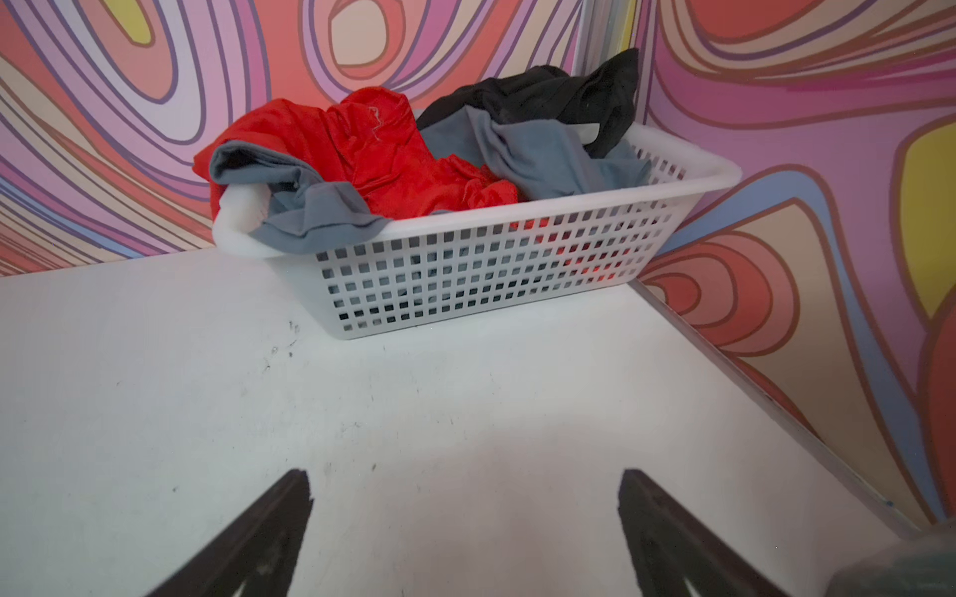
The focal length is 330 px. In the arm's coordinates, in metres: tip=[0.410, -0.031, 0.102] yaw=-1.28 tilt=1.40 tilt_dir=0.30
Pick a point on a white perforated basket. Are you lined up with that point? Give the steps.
White perforated basket: pixel (466, 269)
Going straight down, the gripper lands at: (460, 592)
Gap right in the picture ≈ 0.005 m
Gap up in the picture ≈ 0.149 m
Picture right, in the arm's axes = (cos(yaw), sin(yaw)) = (cos(-1.28), sin(-1.28)) = (0.287, -0.958)
Picture up, in the arm's axes = (-sin(yaw), cos(yaw)) = (0.958, 0.287)
Move = gap right * picture right + gap up * picture up = 0.005 * (0.287, -0.958) + 0.149 * (0.958, 0.287) = (0.144, 0.038) m
New position = tip + move = (0.410, -0.031) + (0.144, 0.038) = (0.554, 0.007) m
Length of the move = sqrt(0.144^2 + 0.038^2) = 0.149 m
Lined up (within 0.02 m)? 0.149 >= 0.02, so no
